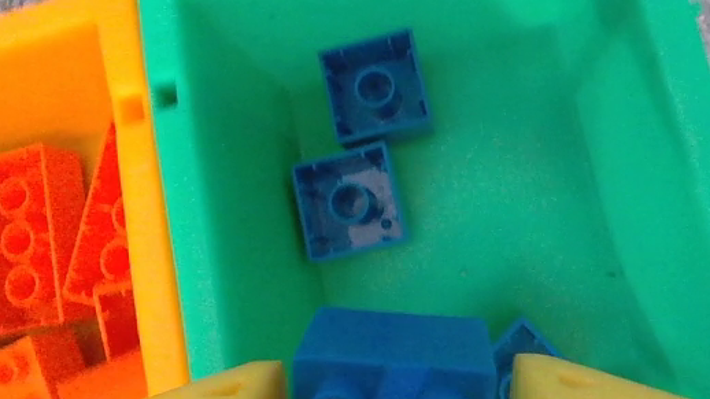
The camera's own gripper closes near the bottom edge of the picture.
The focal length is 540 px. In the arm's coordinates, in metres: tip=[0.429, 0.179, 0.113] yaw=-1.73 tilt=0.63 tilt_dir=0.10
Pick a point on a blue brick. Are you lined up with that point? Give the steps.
Blue brick: pixel (392, 394)
Where the gripper would land if it went straight down: (399, 384)
Offset right in the picture: about -0.001 m
Offset up in the picture: about 0.000 m
Picture right, in the arm's axes = (cos(yaw), sin(yaw)) = (cos(-1.73), sin(-1.73)) = (-0.159, -0.987)
Picture up, in the arm's axes = (-sin(yaw), cos(yaw)) = (0.987, -0.159)
Move = offset right * picture right + offset up * picture up = -0.001 * (-0.159, -0.987) + 0.000 * (0.987, -0.159) = (0.000, 0.001) m
Goal = tip + move = (0.429, 0.179) + (0.000, 0.001) = (0.429, 0.180) m
Distance to move = sqrt(0.000^2 + 0.001^2) = 0.001 m
Lined up (within 0.02 m)? 0.001 < 0.02, so yes
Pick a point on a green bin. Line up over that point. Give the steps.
Green bin: pixel (639, 167)
Where the gripper would land if it went straight down: (399, 384)
Offset right in the picture: about 0.053 m
Offset up in the picture: about 0.044 m
Picture right, in the arm's axes = (cos(yaw), sin(yaw)) = (cos(-1.73), sin(-1.73)) = (-0.159, -0.987)
Picture up, in the arm's axes = (-sin(yaw), cos(yaw)) = (0.987, -0.159)
Move = offset right * picture right + offset up * picture up = 0.053 * (-0.159, -0.987) + 0.044 * (0.987, -0.159) = (0.035, -0.059) m
Goal = tip + move = (0.429, 0.179) + (0.035, -0.059) = (0.464, 0.120) m
Distance to move = sqrt(0.035^2 + (-0.059)^2) = 0.069 m
Lined up before moving (within 0.02 m)? 0.069 >= 0.02, so no
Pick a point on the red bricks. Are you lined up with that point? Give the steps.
Red bricks: pixel (15, 237)
Where the gripper would land if it went straight down: (399, 384)
Offset right in the picture: about -0.151 m
Offset up in the picture: about 0.032 m
Picture right, in the arm's axes = (cos(yaw), sin(yaw)) = (cos(-1.73), sin(-1.73)) = (-0.159, -0.987)
Picture up, in the arm's axes = (-sin(yaw), cos(yaw)) = (0.987, -0.159)
Move = offset right * picture right + offset up * picture up = -0.151 * (-0.159, -0.987) + 0.032 * (0.987, -0.159) = (0.056, 0.144) m
Goal = tip + move = (0.429, 0.179) + (0.056, 0.144) = (0.485, 0.323) m
Distance to move = sqrt(0.056^2 + 0.144^2) = 0.155 m
Lined up (within 0.02 m)? 0.155 >= 0.02, so no
